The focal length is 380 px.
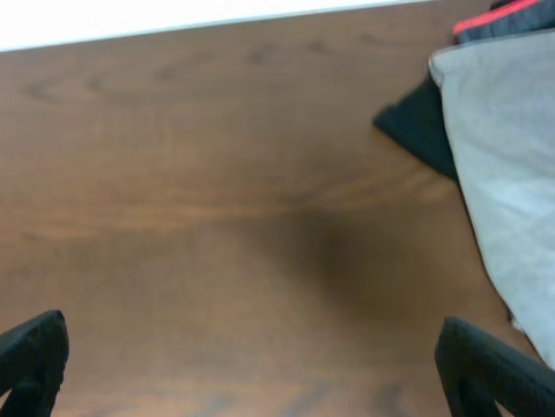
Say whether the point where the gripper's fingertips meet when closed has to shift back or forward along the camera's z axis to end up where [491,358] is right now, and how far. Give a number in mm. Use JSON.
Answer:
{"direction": "back", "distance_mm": 17}

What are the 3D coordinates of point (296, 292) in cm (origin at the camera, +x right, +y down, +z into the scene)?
(1.9, 8.5, 38.4)

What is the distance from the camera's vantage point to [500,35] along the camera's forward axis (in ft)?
1.645

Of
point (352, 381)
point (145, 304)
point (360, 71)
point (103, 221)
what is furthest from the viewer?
point (360, 71)

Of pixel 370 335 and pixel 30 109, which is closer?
pixel 370 335

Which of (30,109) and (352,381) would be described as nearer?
(352,381)

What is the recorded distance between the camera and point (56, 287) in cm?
38.6

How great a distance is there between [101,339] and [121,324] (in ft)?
0.079

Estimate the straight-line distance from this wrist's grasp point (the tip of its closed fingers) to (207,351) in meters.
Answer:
0.289

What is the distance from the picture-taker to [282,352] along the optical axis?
1.172 ft

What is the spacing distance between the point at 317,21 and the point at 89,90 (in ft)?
1.164

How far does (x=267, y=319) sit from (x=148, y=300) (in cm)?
12.5

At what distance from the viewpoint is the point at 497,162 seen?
1.397 ft

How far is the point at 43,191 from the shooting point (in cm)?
44.2

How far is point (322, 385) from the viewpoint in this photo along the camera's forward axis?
344mm

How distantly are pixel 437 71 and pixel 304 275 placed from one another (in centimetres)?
31.3

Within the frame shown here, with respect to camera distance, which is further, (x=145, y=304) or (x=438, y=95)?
(x=438, y=95)

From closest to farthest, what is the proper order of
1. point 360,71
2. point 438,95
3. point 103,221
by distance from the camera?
point 103,221 < point 438,95 < point 360,71

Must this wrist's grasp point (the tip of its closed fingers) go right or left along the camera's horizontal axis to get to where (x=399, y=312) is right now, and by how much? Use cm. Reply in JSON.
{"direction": "right", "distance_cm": 12.5}

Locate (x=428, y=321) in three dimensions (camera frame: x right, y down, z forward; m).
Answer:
(0.144, 0.108, 0.370)

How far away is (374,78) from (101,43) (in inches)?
16.42

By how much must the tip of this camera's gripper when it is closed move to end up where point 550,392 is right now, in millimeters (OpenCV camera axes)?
(52, -4, -30)

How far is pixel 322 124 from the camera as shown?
484 millimetres

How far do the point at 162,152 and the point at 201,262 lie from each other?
15.9 cm

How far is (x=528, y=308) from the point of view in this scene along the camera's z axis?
362 millimetres

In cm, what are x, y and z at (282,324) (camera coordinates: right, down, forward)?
(0.5, 11.4, 36.9)

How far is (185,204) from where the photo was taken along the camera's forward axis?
43.2cm
